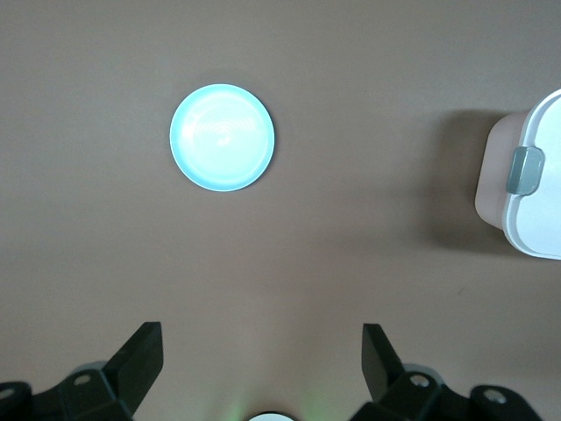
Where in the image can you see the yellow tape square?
I can't tell, because I don't see any yellow tape square.
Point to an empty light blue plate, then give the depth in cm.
[221, 137], 60.5 cm
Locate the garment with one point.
I don't see the garment anywhere in the frame.
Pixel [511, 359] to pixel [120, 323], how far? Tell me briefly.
Roughly 79.6 cm.
